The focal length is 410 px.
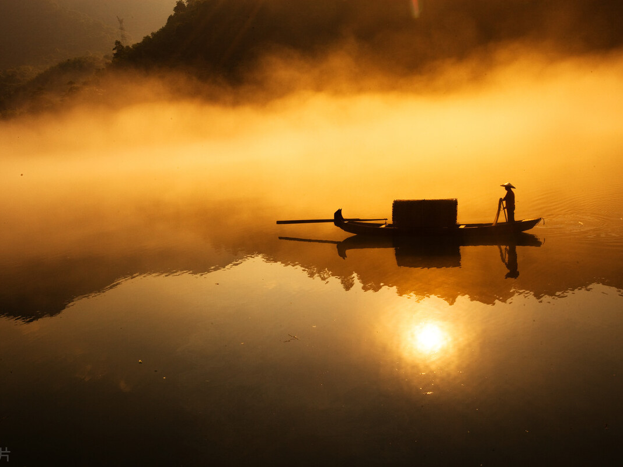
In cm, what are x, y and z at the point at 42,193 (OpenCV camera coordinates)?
(-2936, -437, 4388)

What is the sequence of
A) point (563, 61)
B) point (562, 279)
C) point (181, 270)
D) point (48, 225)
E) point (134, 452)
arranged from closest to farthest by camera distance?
point (134, 452)
point (562, 279)
point (181, 270)
point (48, 225)
point (563, 61)

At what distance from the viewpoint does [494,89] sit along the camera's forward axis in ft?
240

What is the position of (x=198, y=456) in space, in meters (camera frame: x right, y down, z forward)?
(-1.99, 3.90, 7.12)

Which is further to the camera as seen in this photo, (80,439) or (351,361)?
(351,361)

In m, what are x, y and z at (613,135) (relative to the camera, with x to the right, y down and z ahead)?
(32.81, -10.69, 45.62)

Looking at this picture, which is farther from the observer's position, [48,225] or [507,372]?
[48,225]

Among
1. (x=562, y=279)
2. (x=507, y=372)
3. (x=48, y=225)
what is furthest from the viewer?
(x=48, y=225)

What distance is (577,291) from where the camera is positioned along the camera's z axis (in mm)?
12283

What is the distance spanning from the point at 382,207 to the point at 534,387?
17.9 metres

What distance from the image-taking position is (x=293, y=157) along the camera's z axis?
59663 mm

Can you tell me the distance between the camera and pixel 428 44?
77749 mm

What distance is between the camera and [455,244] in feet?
58.7

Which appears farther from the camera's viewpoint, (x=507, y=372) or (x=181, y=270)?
(x=181, y=270)

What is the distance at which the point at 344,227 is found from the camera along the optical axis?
19499 mm

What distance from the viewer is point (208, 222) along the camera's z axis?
2451cm

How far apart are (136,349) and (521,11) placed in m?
88.8

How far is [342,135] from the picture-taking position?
73.2 meters

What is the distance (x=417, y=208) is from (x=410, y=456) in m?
12.4

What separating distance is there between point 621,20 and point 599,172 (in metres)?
60.3

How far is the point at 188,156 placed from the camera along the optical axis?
71212 millimetres

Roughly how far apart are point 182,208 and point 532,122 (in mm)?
53095

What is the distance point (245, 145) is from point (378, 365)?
7128 cm
